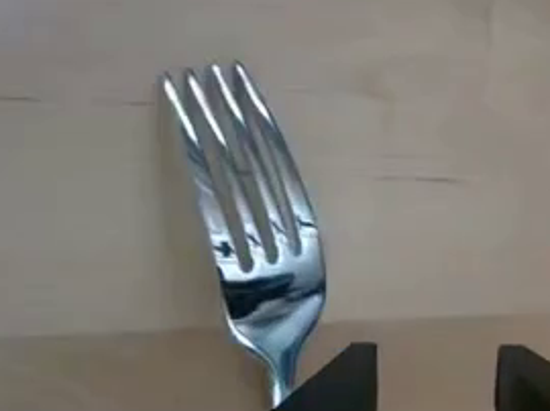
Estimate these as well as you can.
Operator: Give me the width of the fork located at x=253, y=200, please. A rough figure will do.
Robot: 2 centimetres
Operator: I want to know how far the fork located at x=253, y=200 is from the camera. A rough figure will do.
Robot: 12 centimetres
